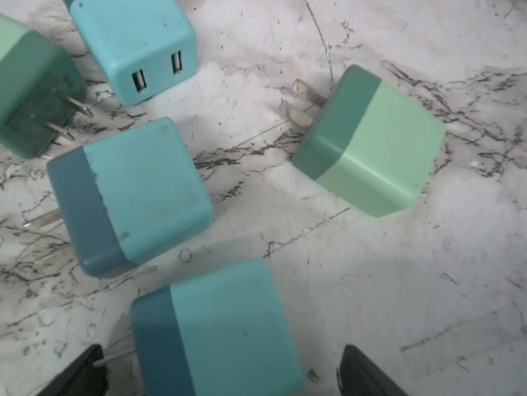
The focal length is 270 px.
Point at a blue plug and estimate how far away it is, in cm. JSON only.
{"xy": [135, 28], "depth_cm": 10.4}
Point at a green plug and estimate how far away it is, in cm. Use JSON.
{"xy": [371, 143], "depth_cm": 9.9}
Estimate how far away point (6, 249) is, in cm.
10.6
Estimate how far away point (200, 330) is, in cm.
8.0
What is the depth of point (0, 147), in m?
0.116
